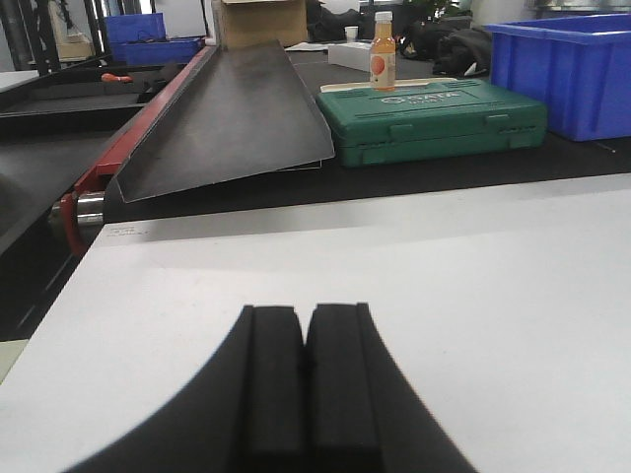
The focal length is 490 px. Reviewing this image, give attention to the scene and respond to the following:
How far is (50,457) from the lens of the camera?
354 millimetres

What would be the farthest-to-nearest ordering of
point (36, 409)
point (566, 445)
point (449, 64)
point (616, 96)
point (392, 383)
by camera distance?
point (449, 64) → point (616, 96) → point (36, 409) → point (566, 445) → point (392, 383)

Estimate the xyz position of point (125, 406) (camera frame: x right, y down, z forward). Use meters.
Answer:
(-0.145, 0.154, 0.397)

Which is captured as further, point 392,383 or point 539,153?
point 539,153

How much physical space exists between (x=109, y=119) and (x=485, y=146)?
1.20 m

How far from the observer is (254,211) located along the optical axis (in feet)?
2.44

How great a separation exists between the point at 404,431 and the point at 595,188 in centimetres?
79.1

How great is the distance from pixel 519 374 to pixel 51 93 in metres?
2.41

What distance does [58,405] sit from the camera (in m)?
0.40

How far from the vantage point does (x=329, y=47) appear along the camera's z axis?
6.162ft

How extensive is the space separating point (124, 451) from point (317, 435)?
0.03 metres

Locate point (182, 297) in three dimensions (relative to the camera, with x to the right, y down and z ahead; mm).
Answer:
(-135, 90, 539)

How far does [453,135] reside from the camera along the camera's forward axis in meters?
0.78

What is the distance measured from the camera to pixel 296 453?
0.08 m

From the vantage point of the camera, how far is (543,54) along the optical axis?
34.03 inches

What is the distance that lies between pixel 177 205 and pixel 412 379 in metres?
0.48

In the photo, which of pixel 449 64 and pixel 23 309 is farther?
pixel 449 64

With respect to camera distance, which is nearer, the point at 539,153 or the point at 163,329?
the point at 163,329

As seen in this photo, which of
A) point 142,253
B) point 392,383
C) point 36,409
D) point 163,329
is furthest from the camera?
point 142,253

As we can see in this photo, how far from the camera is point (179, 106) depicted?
3.832 feet

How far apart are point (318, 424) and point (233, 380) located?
19 millimetres

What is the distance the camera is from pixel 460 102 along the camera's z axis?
82.3 cm

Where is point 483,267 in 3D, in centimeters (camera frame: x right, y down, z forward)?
(20.3, 5.9, 55.9)
